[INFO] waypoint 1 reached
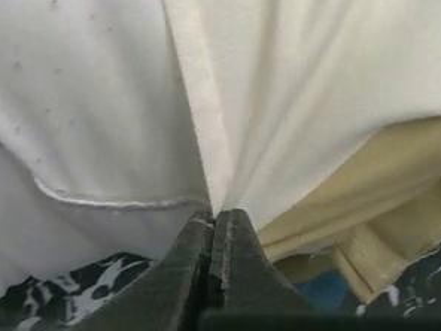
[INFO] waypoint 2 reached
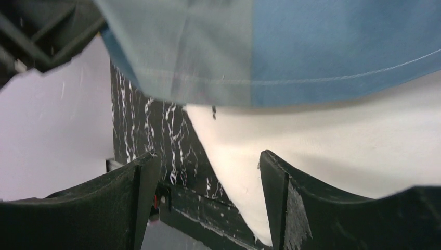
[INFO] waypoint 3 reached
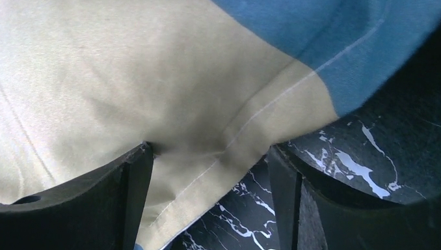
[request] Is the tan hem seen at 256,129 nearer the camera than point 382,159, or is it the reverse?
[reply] tan hem seen at 256,129
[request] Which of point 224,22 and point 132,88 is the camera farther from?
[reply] point 132,88
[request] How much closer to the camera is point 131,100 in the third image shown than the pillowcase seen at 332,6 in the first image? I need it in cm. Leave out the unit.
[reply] 2.3
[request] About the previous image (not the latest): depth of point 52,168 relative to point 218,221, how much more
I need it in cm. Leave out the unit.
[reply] 24.5
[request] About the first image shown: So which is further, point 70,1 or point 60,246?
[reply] point 60,246
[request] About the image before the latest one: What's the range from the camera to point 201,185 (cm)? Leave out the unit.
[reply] 54.0
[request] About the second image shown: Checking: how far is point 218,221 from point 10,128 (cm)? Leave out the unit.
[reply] 67.8
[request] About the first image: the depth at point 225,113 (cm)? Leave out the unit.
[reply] 14.4
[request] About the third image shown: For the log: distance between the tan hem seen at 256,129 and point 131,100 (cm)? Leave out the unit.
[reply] 5.8
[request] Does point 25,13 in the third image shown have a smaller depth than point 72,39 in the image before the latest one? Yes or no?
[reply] yes
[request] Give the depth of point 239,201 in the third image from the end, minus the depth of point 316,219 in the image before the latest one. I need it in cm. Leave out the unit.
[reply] 8.1
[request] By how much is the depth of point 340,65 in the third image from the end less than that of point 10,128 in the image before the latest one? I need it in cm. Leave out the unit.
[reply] 52.0
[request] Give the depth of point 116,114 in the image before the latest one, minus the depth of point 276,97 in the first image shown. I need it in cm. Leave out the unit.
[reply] 67.5
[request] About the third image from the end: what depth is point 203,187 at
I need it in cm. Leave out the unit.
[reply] 16.3
